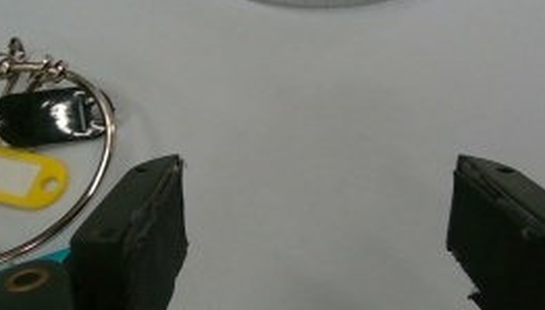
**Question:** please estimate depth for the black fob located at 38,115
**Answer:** ~18.4 centimeters

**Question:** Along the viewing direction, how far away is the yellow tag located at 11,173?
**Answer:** ~17.9 centimeters

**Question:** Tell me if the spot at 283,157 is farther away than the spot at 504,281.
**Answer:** Yes

